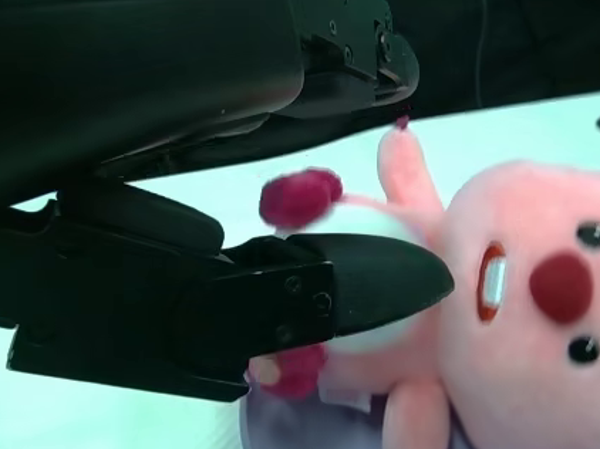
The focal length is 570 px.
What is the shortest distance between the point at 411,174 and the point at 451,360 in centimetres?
9.2

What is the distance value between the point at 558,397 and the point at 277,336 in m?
0.12

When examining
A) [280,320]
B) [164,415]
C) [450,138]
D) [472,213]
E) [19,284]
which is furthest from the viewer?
[450,138]

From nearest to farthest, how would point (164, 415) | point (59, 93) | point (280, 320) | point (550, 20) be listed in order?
point (59, 93) < point (280, 320) < point (164, 415) < point (550, 20)

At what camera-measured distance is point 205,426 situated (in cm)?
26.4

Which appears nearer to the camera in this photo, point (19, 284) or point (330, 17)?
point (19, 284)

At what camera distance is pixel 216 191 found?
1.507 feet

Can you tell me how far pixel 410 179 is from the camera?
10.22 inches

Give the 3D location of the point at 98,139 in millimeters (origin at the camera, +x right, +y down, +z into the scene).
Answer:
(-23, -10, 66)

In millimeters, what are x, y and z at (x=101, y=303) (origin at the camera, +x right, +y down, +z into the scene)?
(-32, 13, 90)

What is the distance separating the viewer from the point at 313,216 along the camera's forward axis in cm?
22.1

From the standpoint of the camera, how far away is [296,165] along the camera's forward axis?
49.3cm

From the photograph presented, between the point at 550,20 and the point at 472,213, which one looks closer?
the point at 472,213

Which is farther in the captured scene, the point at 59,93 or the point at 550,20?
the point at 550,20

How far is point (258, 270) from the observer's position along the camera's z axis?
107 mm

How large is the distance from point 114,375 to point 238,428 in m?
0.18

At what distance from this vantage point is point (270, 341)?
4.27 inches

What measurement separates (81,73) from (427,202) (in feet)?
0.67

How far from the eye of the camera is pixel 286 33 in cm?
8.3

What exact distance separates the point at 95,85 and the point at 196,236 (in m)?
0.05

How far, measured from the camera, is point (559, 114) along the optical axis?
538mm

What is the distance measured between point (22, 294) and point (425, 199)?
195 millimetres

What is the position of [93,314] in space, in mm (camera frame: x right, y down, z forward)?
(-33, 14, 90)
